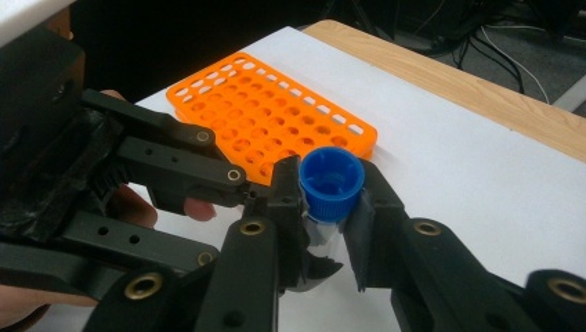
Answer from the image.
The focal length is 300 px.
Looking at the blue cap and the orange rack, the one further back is the orange rack.
